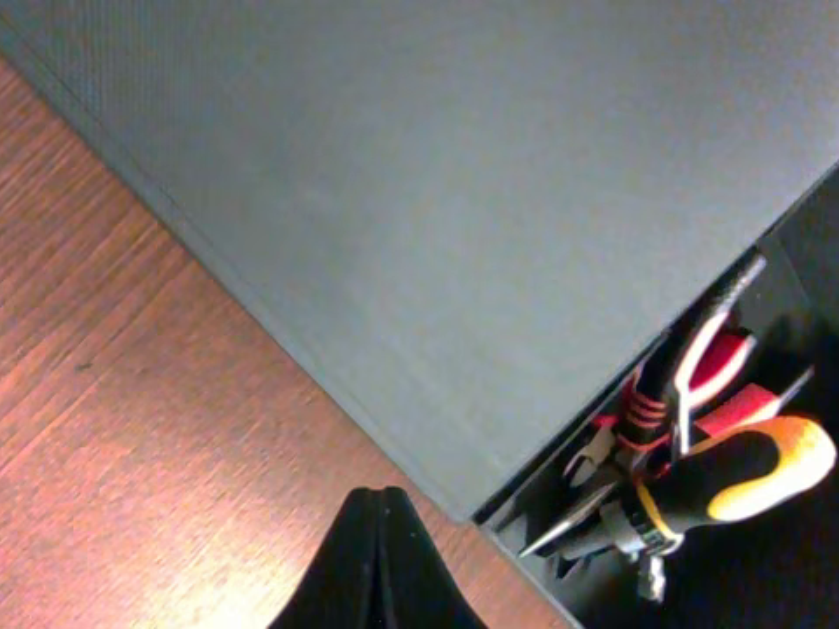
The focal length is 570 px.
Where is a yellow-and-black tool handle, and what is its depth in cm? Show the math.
Location: (743, 470)
Edge pixels: (558, 550), (827, 437)
Size in pixels = √((827 − 558)² + (550 − 437)²) = 292 px
Physical size ≈ 11.1 cm
Depth = focal length × physical size / size in pixels = 570 × 11.1 / 292 = 21.7 cm
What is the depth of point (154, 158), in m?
0.163
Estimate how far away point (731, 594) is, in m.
0.251
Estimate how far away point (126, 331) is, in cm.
19.4
